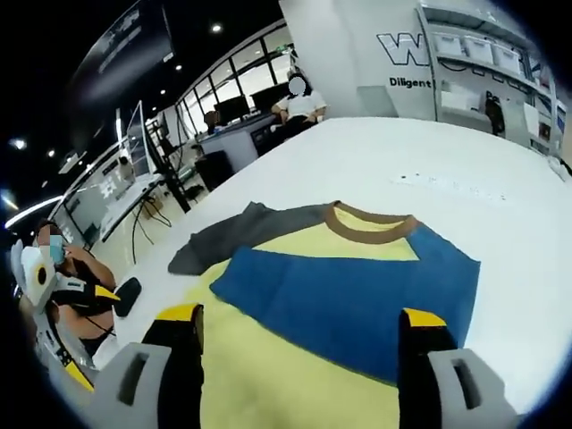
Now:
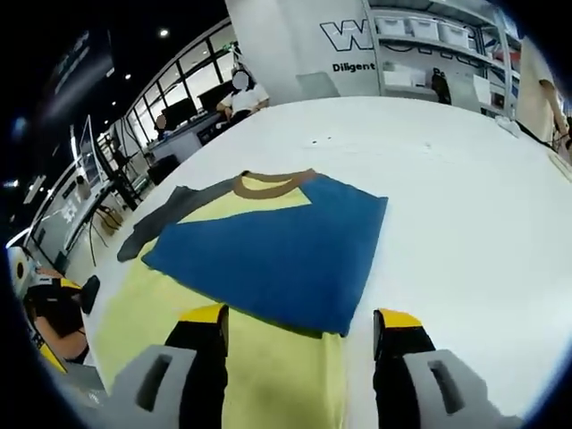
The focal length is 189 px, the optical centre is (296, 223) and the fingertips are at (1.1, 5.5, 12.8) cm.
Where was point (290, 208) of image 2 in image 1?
[396, 262]
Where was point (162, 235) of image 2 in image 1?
[234, 260]
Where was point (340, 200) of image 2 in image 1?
[444, 260]
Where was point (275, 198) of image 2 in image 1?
[378, 245]
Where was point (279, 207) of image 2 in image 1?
[383, 258]
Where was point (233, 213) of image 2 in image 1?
[329, 254]
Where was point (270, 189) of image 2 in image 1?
[371, 232]
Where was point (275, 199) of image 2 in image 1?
[378, 247]
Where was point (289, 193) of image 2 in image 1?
[393, 242]
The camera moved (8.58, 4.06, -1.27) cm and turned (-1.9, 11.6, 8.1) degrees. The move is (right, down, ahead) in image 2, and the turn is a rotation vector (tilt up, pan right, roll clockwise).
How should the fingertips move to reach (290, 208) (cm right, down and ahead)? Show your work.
In image 1: (396, 262)
Lens distortion: too large to triangulate
Estimated depth ≈ 21.7 cm
Right of the camera = (x − centre x) × depth ÷ focal length = (290 − 296) × 21.7 ÷ 189 = -0.7 cm
Down from the camera = (y − centre y) × depth ÷ focal length = (208 − 223) × 21.7 ÷ 189 = -1.7 cm
From the fingertips = (right, down, depth) − fingertips = (-0.7, -1.7, 21.7) − (1.1, 5.5, 12.8) = (-1.8, -7.2, 8.9) cm
Would closing now pinch that exact spot? no
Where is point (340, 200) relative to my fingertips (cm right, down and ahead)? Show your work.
In image 1: (444, 260)
Lens distortion: too large to triangulate
Estimated depth ≈ 20.7 cm
Right of the camera = (x − centre x) × depth ÷ focal length = (340 − 296) × 20.7 ÷ 189 = 4.8 cm
Down from the camera = (y − centre y) × depth ÷ focal length = (200 − 223) × 20.7 ÷ 189 = -2.5 cm
From the fingertips = (right, down, depth) − fingertips = (4.8, -2.5, 20.7) − (1.1, 5.5, 12.8) = (3.7, -8.0, 7.9) cm
Would closing now pinch that exact spot? no
